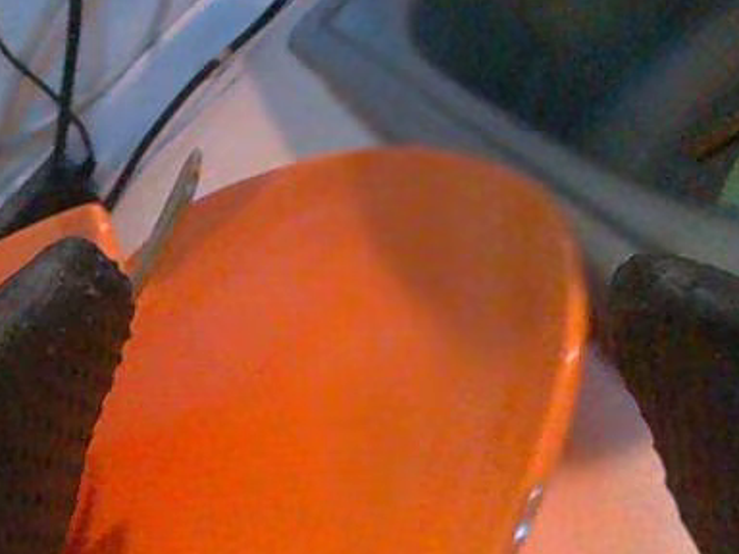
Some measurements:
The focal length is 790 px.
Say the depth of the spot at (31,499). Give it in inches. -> Roughly 2.9 inches
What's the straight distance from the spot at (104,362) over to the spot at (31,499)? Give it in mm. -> Roughly 24 millimetres
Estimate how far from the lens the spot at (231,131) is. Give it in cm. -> Roughly 38.8 centimetres
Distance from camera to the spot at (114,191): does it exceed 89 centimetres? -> No
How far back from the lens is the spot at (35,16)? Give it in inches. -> Roughly 16.2 inches
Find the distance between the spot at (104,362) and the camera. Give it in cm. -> Roughly 9.4 centimetres
